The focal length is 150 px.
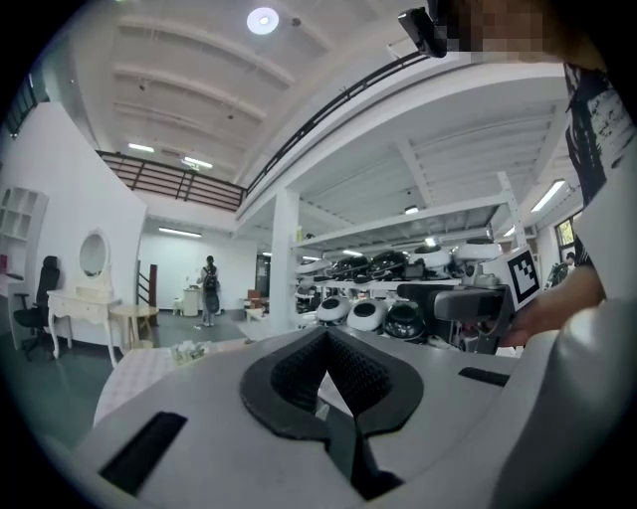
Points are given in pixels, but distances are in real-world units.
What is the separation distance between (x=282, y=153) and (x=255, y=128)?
302.1 centimetres

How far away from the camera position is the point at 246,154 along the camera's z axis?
472.0cm

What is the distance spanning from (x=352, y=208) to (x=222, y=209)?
3.289 meters

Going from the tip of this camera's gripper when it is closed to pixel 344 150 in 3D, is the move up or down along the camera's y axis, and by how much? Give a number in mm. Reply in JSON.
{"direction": "up", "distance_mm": 1050}

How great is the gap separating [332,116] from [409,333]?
198.9cm

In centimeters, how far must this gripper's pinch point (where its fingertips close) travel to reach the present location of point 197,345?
89.1

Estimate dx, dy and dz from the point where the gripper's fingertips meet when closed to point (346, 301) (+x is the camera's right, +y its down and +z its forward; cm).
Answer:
(23.1, 43.5, 136.0)

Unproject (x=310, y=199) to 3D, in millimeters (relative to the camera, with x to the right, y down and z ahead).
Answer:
(-239, -997, 2680)

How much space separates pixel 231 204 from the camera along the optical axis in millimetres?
3647

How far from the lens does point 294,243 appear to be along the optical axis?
5.824 ft

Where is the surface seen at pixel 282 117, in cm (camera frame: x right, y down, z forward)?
(-100.5, -334.4, 290.7)

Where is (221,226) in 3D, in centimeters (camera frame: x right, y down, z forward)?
(-255.0, -68.5, 335.0)

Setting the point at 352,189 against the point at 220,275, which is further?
the point at 220,275

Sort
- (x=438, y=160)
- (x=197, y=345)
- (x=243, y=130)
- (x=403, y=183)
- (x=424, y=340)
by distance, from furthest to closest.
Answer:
(x=243, y=130) → (x=403, y=183) → (x=438, y=160) → (x=424, y=340) → (x=197, y=345)

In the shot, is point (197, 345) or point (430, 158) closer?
point (197, 345)

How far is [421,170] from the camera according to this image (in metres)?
1.669

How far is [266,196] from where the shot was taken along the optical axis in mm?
2297

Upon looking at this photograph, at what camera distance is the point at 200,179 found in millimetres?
3033

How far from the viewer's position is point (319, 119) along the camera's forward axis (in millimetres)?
2064

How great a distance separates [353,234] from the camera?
124.0 centimetres

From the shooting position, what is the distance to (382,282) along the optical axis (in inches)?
37.35

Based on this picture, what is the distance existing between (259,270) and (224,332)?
2.844 meters

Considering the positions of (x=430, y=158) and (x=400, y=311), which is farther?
(x=430, y=158)

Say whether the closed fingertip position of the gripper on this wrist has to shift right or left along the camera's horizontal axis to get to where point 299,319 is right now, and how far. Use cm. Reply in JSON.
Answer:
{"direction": "left", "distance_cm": 26.8}

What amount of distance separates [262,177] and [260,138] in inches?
71.97

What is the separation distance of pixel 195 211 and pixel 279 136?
9.774 ft

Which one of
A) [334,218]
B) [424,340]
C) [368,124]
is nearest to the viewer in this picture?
[424,340]
